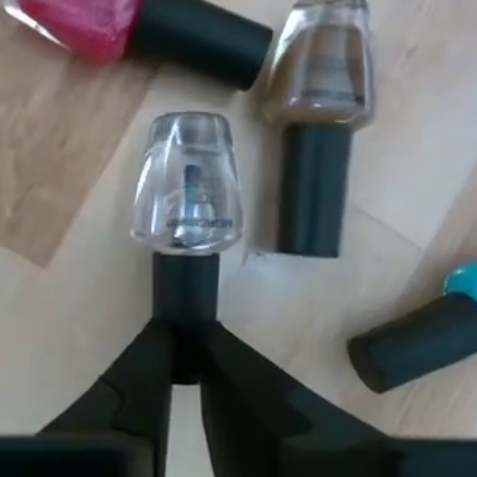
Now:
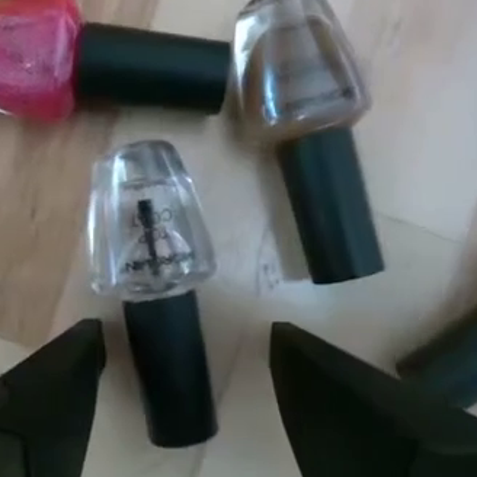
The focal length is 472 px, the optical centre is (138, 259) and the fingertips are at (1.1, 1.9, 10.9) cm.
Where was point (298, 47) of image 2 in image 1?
[333, 47]
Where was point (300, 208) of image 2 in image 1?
[287, 185]
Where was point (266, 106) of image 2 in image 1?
[289, 90]
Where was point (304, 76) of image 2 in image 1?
[330, 72]
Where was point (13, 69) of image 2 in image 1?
[79, 5]
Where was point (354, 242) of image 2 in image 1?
[322, 225]
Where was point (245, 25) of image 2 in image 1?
[295, 17]
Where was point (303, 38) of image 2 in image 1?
[339, 41]
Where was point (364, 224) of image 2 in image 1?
[335, 213]
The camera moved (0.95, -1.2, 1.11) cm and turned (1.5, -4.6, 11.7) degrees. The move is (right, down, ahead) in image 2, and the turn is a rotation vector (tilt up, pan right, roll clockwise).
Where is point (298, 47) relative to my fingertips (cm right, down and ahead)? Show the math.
Match in image 1: (333, 47)
Lens distortion: small
Corrected for the turn = (333, 47) rotated by (-1.5, 4.6, -11.7) degrees = (328, 15)
Shift in y = 15 − 47 = -32 px
Pixels from centre = 15 − 259 = -244 px
Depth = (focal length × move down − pixels from centre × move ahead) ÷ shift = (472 × (-1.2) − (-244) × 1.11) ÷ (-32) = (-566.4 − (-270.84)) ÷ (-32) = -295.56 ÷ (-32) = 9.2 cm
Right of the camera = (x − centre x) × depth ÷ focal length = (298 − 138) × 9.2 ÷ 472 = 3.1 cm
Down from the camera = (y − centre y) × depth ÷ focal length = (47 − 259) × 9.2 ÷ 472 = -4.1 cm
Offset = (right, down, depth) − fingertips = (3.1, -4.1, 9.2) − (1.1, 1.9, 10.9) = (2.0, -6.0, -1.7) cm
If I closed now, would that point be between the fingertips? no
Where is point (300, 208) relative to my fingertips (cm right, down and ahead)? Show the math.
Match in image 1: (287, 185)
Lens distortion: small
Corrected for the turn = (287, 185) rotated by (-1.5, 4.6, -11.7) degrees = (311, 162)
Shift in y = 162 − 208 = -46 px
Pixels from centre = 162 − 259 = -97 px
Depth = (focal length × move down − pixels from centre × move ahead) ÷ shift = (472 × (-1.2) − (-97) × 1.11) ÷ (-46) = (-566.4 − (-107.67)) ÷ (-46) = -458.73 ÷ (-46) = 10.0 cm
Right of the camera = (x − centre x) × depth ÷ focal length = (300 − 138) × 10.0 ÷ 472 = 3.4 cm
Down from the camera = (y − centre y) × depth ÷ focal length = (208 − 259) × 10.0 ÷ 472 = -1.1 cm
Offset = (right, down, depth) − fingertips = (3.4, -1.1, 10.0) − (1.1, 1.9, 10.9) = (2.3, -3.0, -0.9) cm
If I closed now, would that point be between the fingertips? no
